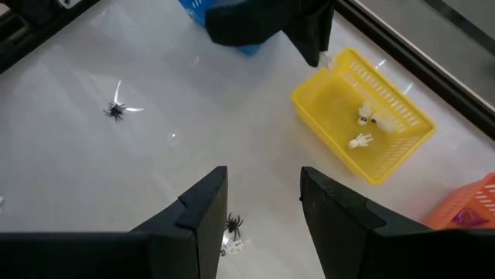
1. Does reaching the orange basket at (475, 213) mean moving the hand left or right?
right
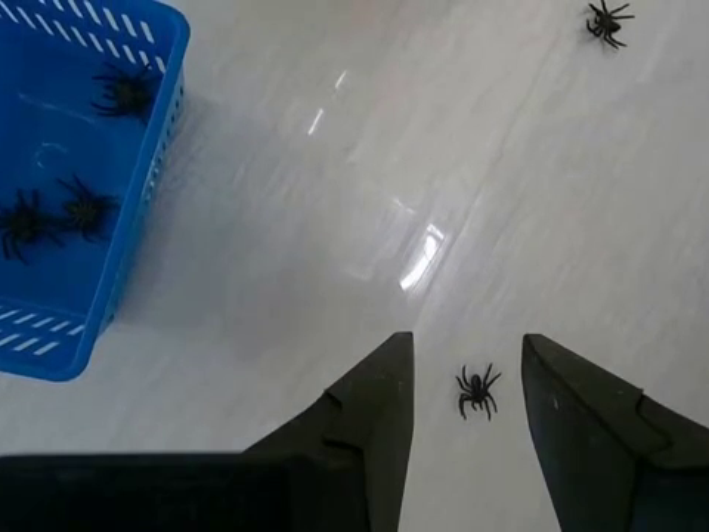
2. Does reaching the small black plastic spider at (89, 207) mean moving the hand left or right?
left
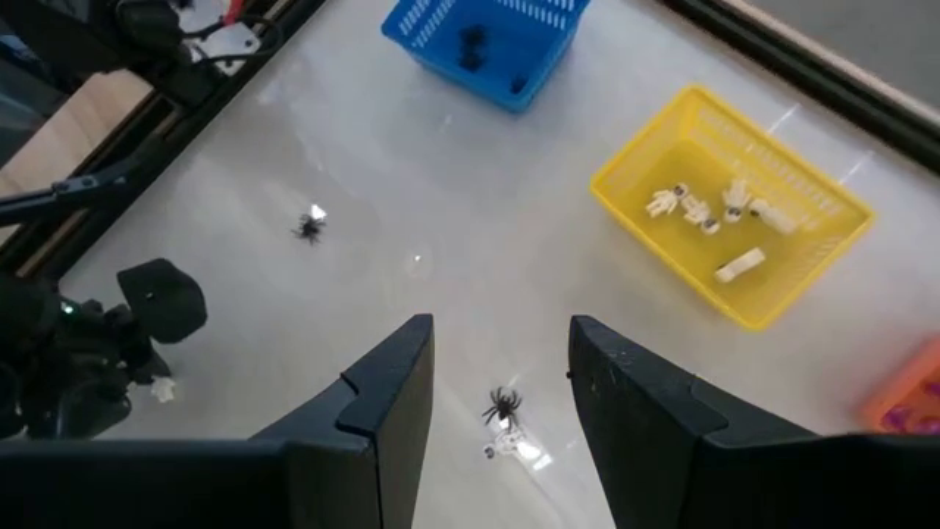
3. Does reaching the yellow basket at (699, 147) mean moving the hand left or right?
right
